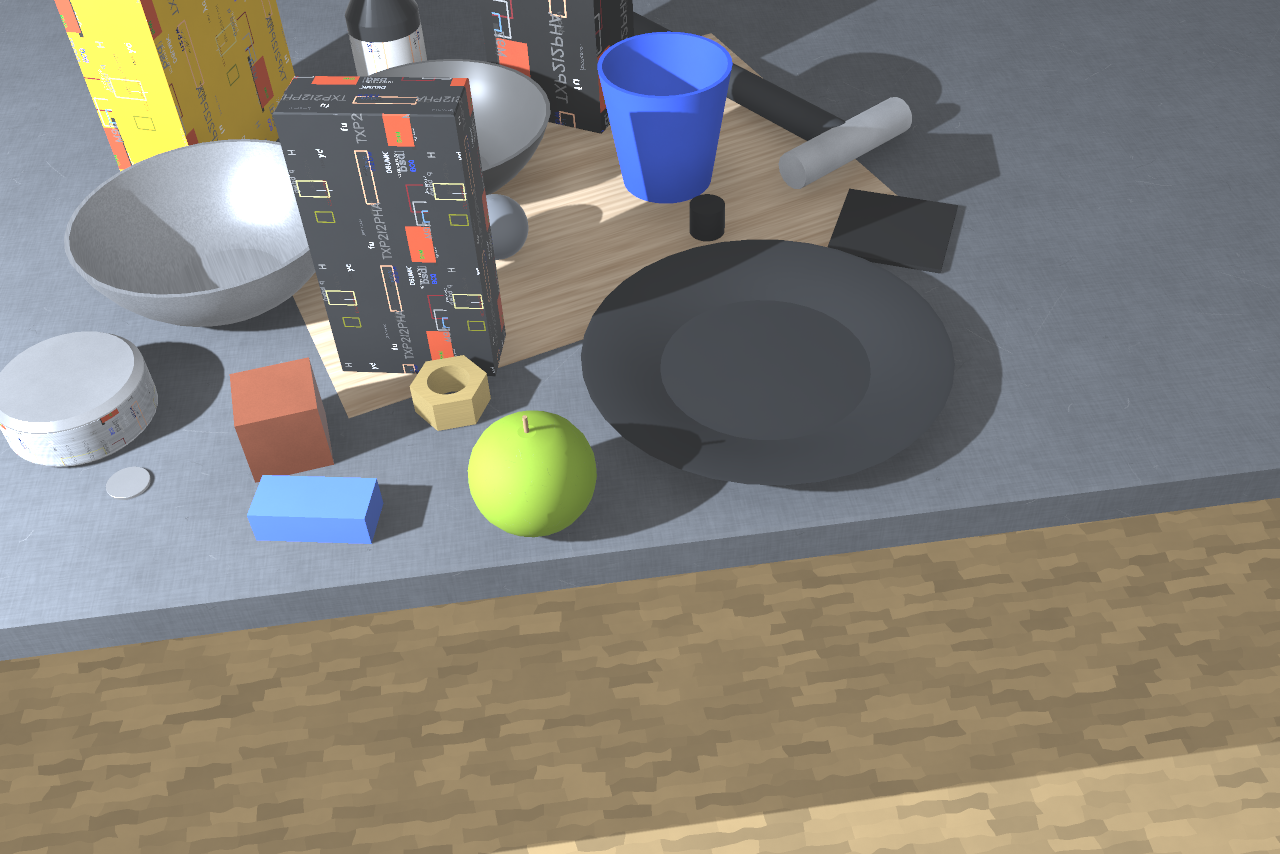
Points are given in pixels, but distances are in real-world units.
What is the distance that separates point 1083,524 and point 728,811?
631 mm

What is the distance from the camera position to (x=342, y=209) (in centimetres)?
66.3

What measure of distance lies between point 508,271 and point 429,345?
10.9 cm

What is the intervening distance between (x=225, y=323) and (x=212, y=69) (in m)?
0.203

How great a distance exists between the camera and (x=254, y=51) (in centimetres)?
89.2

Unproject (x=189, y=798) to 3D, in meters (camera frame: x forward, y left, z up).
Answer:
(1.390, 0.507, -0.418)

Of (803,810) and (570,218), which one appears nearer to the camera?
(570,218)

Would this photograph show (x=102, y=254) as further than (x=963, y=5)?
No

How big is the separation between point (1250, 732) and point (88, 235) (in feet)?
4.265

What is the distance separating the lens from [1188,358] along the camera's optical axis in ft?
2.400

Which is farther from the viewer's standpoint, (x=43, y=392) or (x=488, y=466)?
(x=43, y=392)

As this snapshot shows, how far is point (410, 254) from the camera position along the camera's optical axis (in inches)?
26.78

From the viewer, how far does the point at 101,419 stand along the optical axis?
0.684 meters

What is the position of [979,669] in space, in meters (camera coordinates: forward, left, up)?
(1.475, -0.405, -0.289)

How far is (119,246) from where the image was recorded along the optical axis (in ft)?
2.630

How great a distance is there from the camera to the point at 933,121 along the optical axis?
0.928m

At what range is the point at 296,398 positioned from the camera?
0.669 metres
